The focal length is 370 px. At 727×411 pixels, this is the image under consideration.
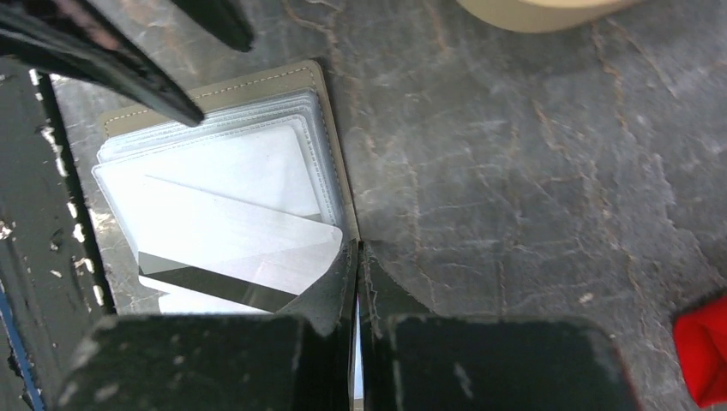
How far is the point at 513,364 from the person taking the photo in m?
0.031

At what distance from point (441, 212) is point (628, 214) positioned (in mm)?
70

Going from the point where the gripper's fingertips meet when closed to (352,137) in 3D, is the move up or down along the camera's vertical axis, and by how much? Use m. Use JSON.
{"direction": "up", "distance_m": 0.045}

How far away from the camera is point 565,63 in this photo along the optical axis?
0.132 meters

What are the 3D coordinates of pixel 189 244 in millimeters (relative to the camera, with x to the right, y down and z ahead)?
(-72, 16, 154)

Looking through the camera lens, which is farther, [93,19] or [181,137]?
[181,137]

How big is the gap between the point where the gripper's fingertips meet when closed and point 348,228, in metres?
0.012

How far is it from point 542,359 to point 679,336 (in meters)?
0.161

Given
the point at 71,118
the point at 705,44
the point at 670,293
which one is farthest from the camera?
the point at 71,118

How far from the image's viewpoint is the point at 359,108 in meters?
0.147

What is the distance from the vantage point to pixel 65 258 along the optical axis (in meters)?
0.188

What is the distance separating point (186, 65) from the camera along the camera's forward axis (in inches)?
6.08

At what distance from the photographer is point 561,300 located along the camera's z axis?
15.2cm

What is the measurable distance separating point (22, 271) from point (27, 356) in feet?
0.173

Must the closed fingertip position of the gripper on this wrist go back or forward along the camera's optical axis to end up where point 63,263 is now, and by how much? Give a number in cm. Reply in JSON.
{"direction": "forward", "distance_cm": 3.9}

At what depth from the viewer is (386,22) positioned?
138mm

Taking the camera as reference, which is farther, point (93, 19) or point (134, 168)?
point (134, 168)

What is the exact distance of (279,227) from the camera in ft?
0.484

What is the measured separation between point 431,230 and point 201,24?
0.370 feet

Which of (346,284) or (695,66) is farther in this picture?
(695,66)

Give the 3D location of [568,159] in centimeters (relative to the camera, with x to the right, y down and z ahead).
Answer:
(7.8, -1.8, 13.9)

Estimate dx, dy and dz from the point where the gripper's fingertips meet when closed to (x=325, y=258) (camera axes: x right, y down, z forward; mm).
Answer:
(-13, 4, 1)

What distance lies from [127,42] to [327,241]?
0.091 meters

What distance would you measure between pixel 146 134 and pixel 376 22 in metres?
0.104

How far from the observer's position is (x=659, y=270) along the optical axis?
0.469ft

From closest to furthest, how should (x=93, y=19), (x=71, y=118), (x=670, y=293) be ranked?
(x=93, y=19)
(x=670, y=293)
(x=71, y=118)

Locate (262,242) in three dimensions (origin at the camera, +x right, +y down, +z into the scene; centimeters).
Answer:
(-4.0, 1.5, 15.0)
